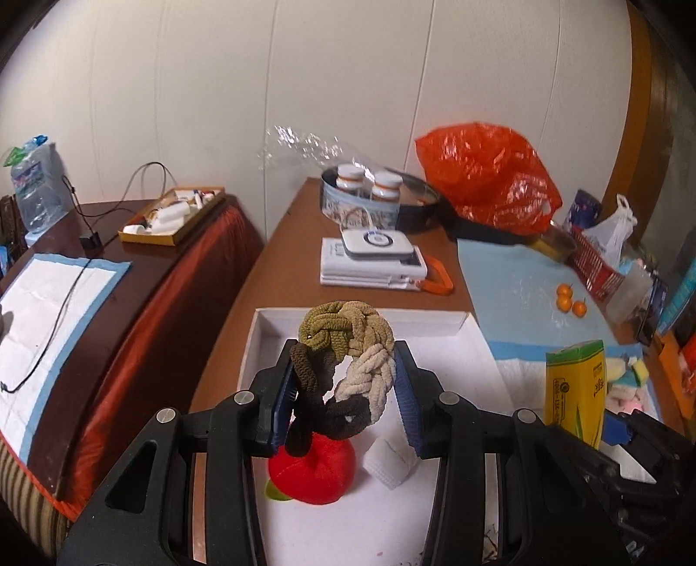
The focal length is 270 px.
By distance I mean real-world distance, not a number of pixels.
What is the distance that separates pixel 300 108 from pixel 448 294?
1.903ft

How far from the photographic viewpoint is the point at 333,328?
0.344ft

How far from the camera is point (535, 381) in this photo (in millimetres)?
274

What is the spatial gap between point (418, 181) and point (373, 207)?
219mm

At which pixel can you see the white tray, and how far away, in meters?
(440,320), 0.304 meters

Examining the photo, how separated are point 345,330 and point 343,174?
436 mm

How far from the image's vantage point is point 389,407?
24.3cm

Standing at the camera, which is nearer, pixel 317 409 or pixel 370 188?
pixel 317 409

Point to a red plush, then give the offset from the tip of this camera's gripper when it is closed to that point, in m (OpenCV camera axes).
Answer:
[320,473], offset (-0.016, 0.094, 0.020)

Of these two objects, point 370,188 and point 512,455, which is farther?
point 370,188

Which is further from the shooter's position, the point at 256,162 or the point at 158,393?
the point at 256,162

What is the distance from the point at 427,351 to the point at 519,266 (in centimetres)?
34.1

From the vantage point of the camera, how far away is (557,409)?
86mm

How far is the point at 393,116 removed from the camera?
1.917ft

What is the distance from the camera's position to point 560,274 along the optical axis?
489mm

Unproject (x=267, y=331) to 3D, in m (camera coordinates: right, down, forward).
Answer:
(-0.086, 0.053, 0.287)

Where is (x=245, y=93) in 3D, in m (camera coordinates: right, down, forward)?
(-0.268, -0.514, 0.551)

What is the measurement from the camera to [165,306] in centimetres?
42.2

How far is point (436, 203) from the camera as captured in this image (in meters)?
0.508
